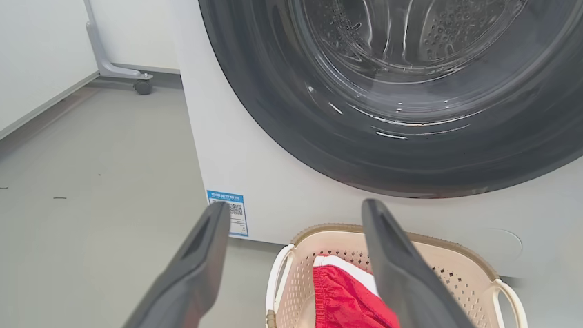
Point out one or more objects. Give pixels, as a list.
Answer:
- white washing machine [234,171]
- basket [469,268]
- washing machine door [262,82]

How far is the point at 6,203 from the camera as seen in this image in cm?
64.6

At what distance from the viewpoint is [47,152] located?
2.539 ft

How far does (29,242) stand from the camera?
585 mm

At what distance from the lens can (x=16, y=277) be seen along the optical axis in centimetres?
53.3

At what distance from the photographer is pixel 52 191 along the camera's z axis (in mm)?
682
